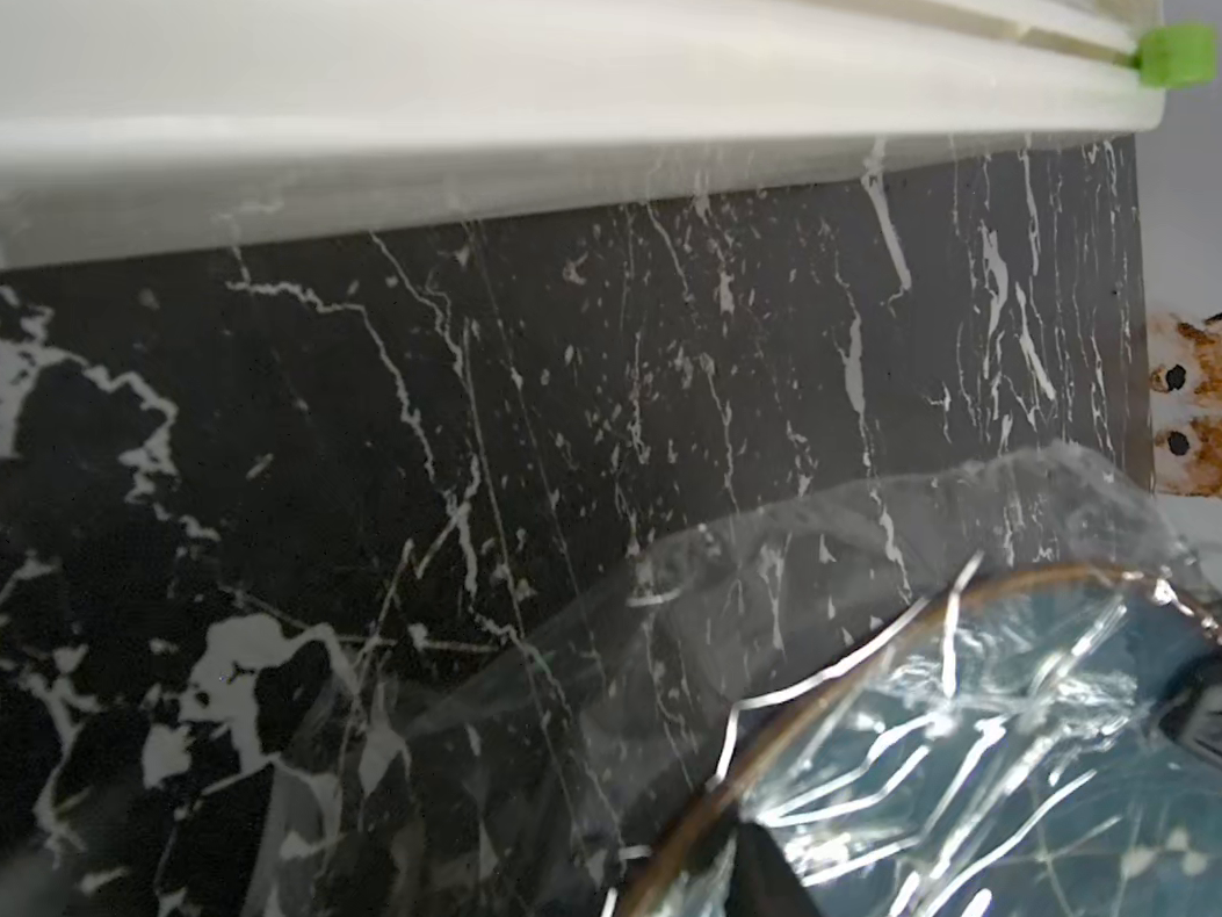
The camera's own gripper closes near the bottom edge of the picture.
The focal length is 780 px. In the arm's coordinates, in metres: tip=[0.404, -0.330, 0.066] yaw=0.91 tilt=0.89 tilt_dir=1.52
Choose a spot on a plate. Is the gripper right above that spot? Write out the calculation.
Plate: pixel (1064, 889)
Going straight down, the gripper lands at: (378, 751)
Error right in the picture ≈ 0.106 m
Error up in the picture ≈ -0.035 m
Picture right, in the arm's axes = (cos(yaw), sin(yaw)) = (cos(0.91), sin(0.91)) = (0.614, 0.790)
Picture up, in the arm's axes = (-sin(yaw), cos(yaw)) = (-0.790, 0.614)
Move = error right × picture right + error up × picture up = 0.106 × (0.614, 0.790) + (-0.035) × (-0.790, 0.614) = (0.093, 0.062) m
New position = tip + move = (0.404, -0.330) + (0.093, 0.062) = (0.497, -0.268) m
Distance to move = √(0.093² + 0.062²) = 0.112 m
Lined up (within 0.02 m)? 0.112 ≥ 0.02, so no
